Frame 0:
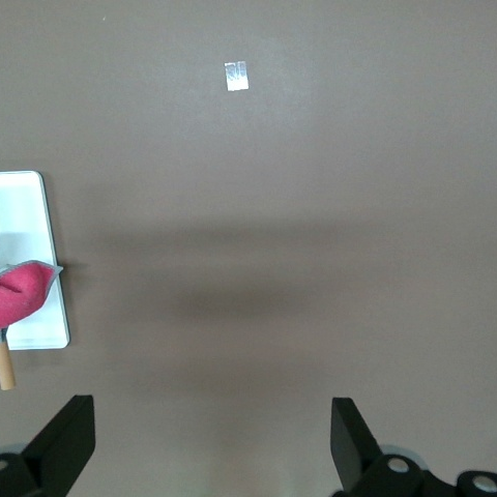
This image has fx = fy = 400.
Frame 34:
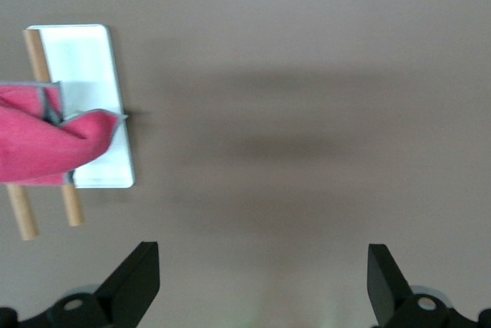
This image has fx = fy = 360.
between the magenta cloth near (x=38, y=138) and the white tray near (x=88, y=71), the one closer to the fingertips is the magenta cloth.
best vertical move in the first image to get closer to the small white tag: up
